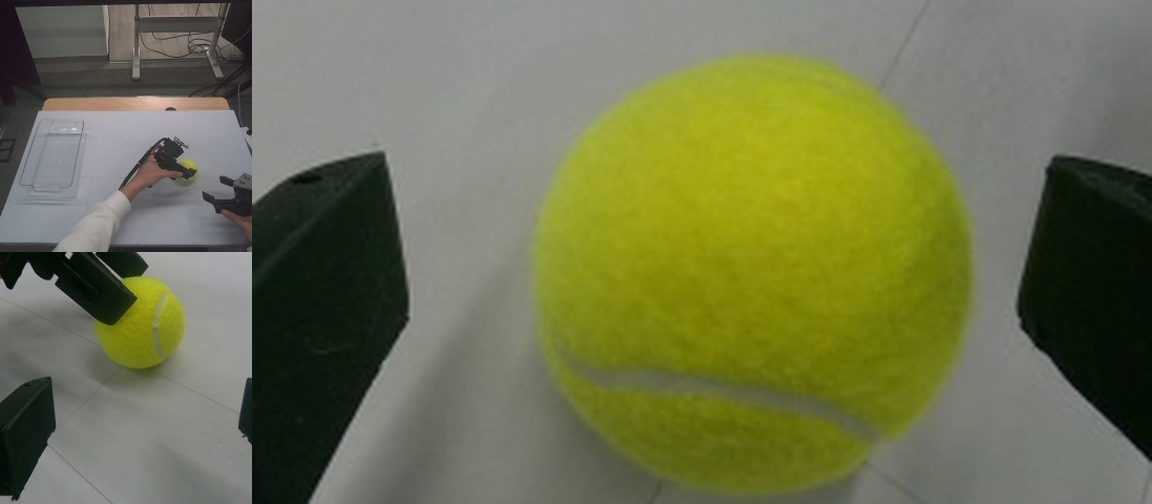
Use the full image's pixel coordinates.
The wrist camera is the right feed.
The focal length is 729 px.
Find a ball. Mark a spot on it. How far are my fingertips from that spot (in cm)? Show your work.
Where the fingertips would meet: pixel (698, 222), depth ≈ 10.8 cm
Ball: pixel (755, 268), depth ≈ 8.4 cm
Forward = object depth - fingertip depth = 8.4 - 10.8 = -2.4 cm
Right of the fingertips ≈ 0.6 cm
Down from the fingertips ≈ 0.6 cm
Distance = sqrt(forward^2 + right^2 + down^2) = sqrt((-2.4)^2 + 0.6^2 + 0.6^2) = 2.5 cm
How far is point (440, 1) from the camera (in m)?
0.159
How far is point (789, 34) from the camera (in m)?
0.180
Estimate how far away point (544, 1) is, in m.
0.166
